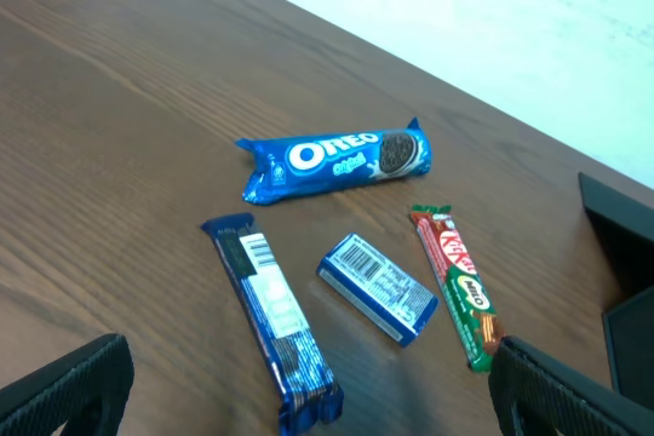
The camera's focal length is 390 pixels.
Are you pointing at the blue Oreo packet at <317, 164> closely enough that the miss is under 4 cm? Answer yes or no. yes
